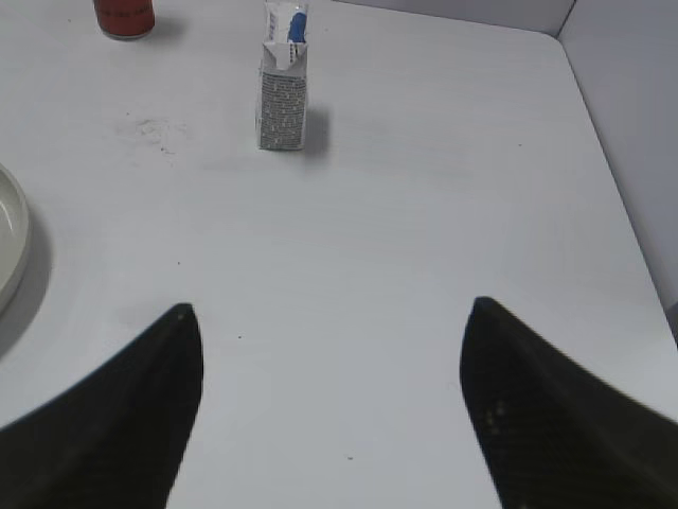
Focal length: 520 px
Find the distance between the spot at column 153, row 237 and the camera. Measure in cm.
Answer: 40.3 cm.
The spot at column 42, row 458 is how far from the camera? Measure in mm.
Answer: 65 mm.
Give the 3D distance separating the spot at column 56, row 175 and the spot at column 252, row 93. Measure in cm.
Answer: 19.5 cm.
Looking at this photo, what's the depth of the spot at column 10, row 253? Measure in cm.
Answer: 36.7 cm.
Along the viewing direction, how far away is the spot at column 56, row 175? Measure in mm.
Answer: 435 mm.
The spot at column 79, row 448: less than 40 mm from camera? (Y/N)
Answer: N.
